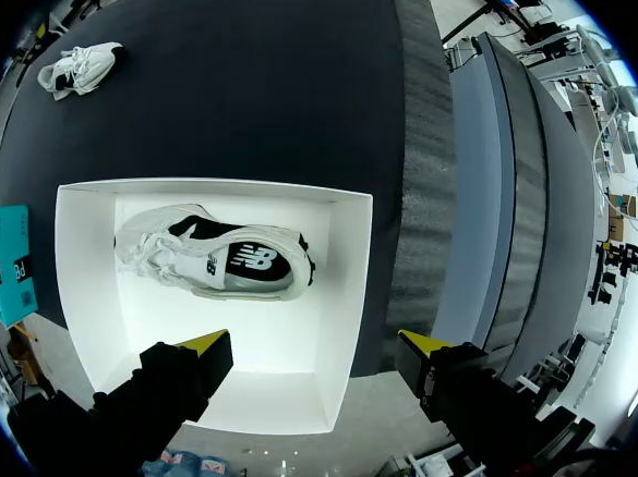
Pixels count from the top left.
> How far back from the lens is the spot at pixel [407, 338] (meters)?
Somewhere near 0.098 m.
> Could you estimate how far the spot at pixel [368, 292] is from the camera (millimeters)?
Its depth is about 368 mm.
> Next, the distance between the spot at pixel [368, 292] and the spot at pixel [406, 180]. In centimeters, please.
It's about 19.8 cm.
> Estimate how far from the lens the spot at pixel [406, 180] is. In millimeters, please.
That's 359 mm.
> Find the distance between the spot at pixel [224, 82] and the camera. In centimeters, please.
28.8 cm.
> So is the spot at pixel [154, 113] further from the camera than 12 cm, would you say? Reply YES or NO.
YES
